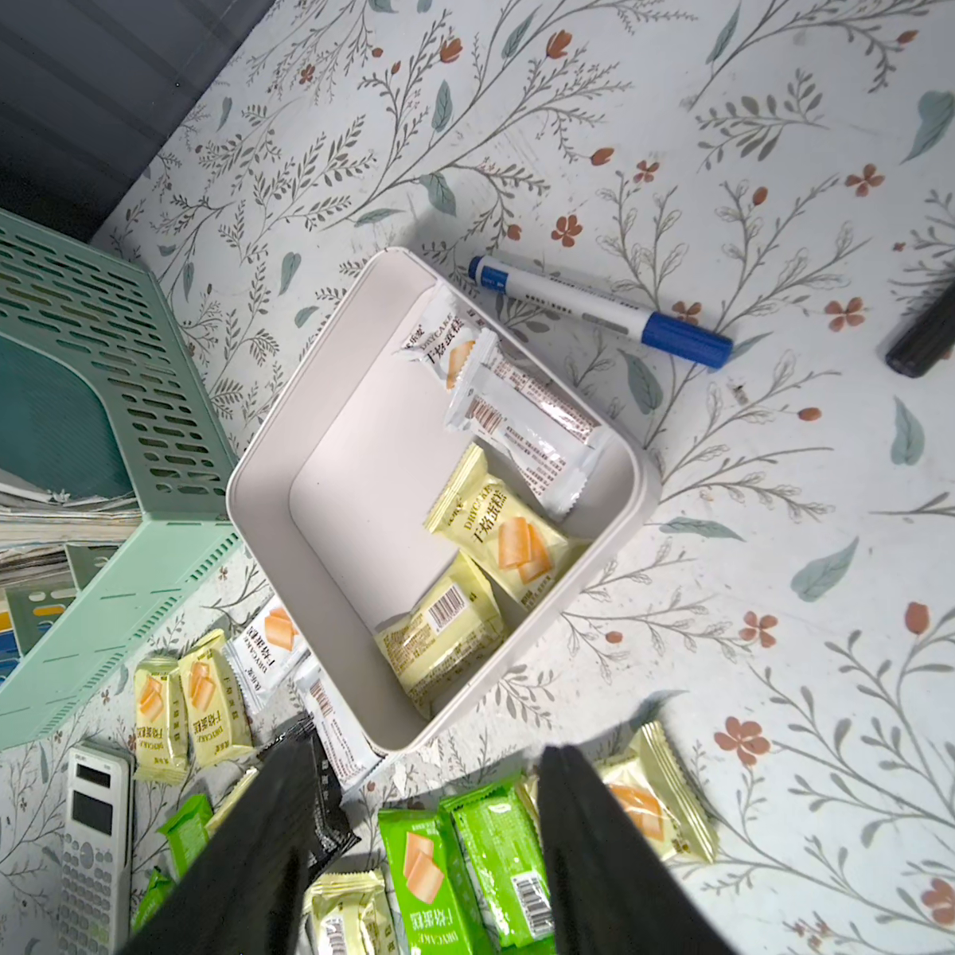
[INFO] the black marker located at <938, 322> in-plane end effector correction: Right: 7.7 inches, then up: 1.7 inches
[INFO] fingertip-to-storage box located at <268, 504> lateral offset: Left: 4.4 inches
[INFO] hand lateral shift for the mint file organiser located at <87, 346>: Left: 9.5 inches
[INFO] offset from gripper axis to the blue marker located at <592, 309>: Right: 3.1 inches, then up: 1.3 inches
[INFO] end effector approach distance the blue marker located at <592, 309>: 8.4 inches
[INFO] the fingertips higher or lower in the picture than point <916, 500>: Lower
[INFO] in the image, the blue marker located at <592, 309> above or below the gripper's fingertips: Above
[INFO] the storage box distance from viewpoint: 14.2 inches
